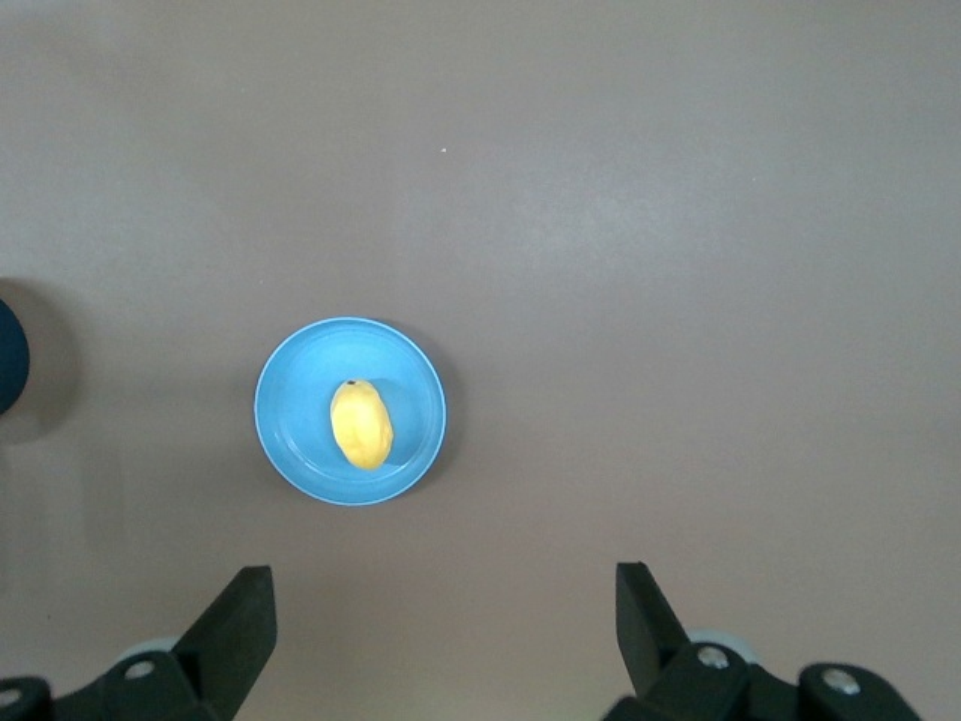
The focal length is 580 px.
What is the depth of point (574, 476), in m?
0.62
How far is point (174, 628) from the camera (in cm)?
64.8
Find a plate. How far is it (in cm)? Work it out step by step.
Position in the image: (332, 352)
Endpoints: (282, 343), (418, 479)
Apparent size = √((418 - 282)² + (479 - 343)²) = 192 px
Physical size ≈ 19.6 cm
Distance from the camera = focal length · physical size / apparent size = 580 · 19.6 / 192 = 59.2 cm
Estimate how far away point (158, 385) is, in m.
0.61
